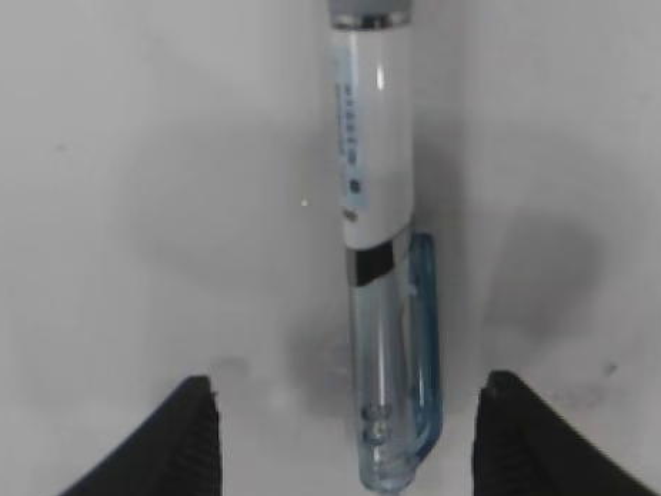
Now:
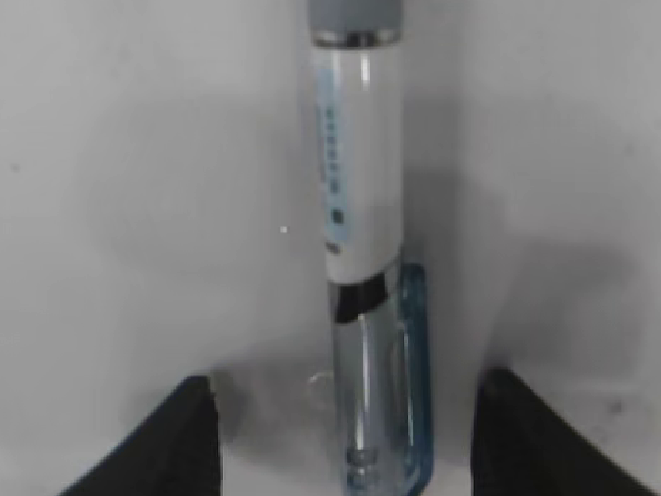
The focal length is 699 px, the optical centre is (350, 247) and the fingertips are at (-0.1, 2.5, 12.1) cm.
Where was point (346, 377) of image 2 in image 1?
[361, 337]
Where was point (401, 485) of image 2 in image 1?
[413, 441]
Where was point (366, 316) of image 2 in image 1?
[380, 280]
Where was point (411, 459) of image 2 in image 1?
[422, 418]
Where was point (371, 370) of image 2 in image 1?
[385, 331]
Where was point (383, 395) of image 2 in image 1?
[396, 355]
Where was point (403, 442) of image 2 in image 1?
[414, 401]
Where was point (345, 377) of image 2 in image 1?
[361, 337]
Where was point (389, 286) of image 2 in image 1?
[401, 251]
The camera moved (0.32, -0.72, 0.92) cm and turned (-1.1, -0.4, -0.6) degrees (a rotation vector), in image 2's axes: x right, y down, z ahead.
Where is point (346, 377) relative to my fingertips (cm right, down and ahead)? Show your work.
In image 1: (361, 337)
Lens distortion: small
Corrected for the turn = (361, 337) rotated by (1.1, 0.4, 0.6) degrees = (365, 324)
Disparity in y = 324 - 377 = -53 px
Pixels from centre = 324 - 247 = 77 px
Depth = (focal length · move down - pixels from centre · move ahead) / disparity = (699 · (-0.72) - 77 · 0.92) / (-53) = (-503.28 - 70.84) / (-53) = -574.12 / (-53) = 10.8 cm
Right of the camera = (x - centre x) · depth / focal length = (346 - 350) · 10.8 / 699 = -0.1 cm
Down from the camera = (y - centre y) · depth / focal length = (377 - 247) · 10.8 / 699 = 2.0 cm
From the fingertips = (right, down, depth) - fingertips = (-0.1, 2.0, 10.8) - (-0.1, 2.5, 12.1) = (0.0, -0.5, -1.3) cm
Would closing now pinch that exact spot? maybe
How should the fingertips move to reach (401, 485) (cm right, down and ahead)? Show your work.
In image 1: (413, 441)
Lens distortion: small
Corrected for the turn = (413, 441) rotated by (1.1, 0.4, 0.6) degrees = (416, 427)
Disparity in y = 427 - 485 = -58 px
Pixels from centre = 427 - 247 = 180 px
Depth = (focal length · move down - pixels from centre · move ahead) / disparity = (699 · (-0.72) - 180 · 0.92) / (-58) = (-503.28 - 165.6) / (-58) = -668.88 / (-58) = 11.5 cm
Right of the camera = (x - centre x) · depth / focal length = (401 - 350) · 11.5 / 699 = 0.8 cm
Down from the camera = (y - centre y) · depth / focal length = (485 - 247) · 11.5 / 699 = 3.9 cm
From the fingertips = (right, down, depth) - fingertips = (0.8, 3.9, 11.5) - (-0.1, 2.5, 12.1) = (0.9, 1.4, -0.6) cm
Would closing now pinch that exact spot? yes
